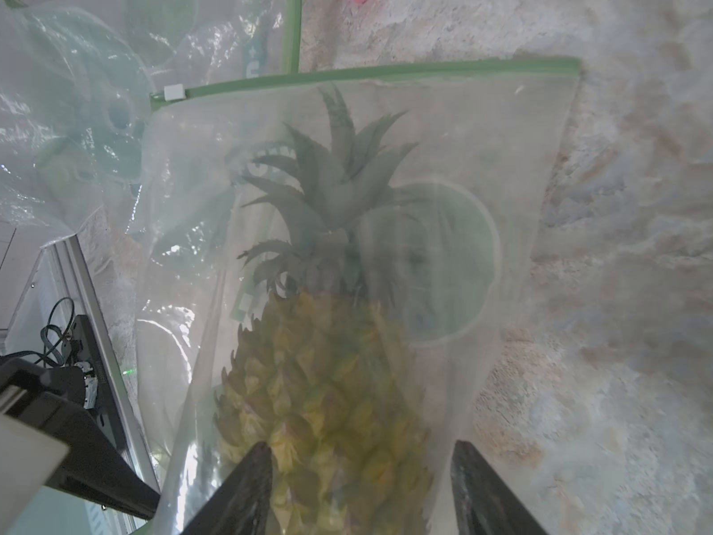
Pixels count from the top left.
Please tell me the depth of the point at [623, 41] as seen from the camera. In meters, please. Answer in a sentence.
The point at [623, 41] has a depth from the camera of 0.163 m.
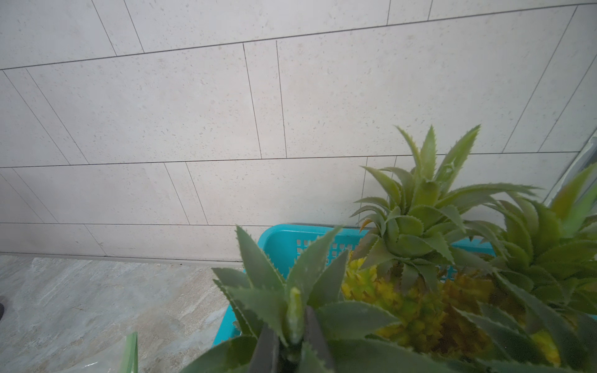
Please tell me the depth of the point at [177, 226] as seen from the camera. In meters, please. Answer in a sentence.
The point at [177, 226] has a depth from the camera of 0.394 m.
